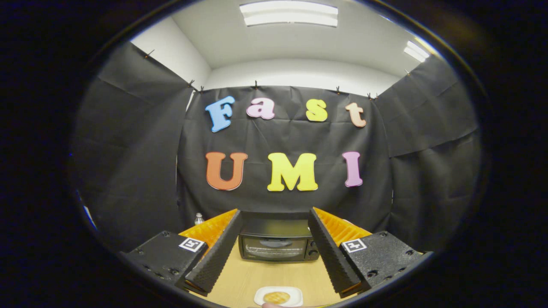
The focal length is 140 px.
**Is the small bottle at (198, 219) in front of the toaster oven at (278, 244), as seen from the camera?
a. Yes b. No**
b

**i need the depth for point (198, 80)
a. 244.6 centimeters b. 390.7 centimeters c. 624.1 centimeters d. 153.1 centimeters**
d

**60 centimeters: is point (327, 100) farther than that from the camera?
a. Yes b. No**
a

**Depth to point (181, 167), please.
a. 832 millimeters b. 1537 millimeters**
a

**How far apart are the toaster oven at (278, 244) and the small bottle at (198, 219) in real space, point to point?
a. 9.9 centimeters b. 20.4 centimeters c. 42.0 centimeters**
c

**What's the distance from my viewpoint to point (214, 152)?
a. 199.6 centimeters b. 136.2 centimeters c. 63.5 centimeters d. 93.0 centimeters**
d

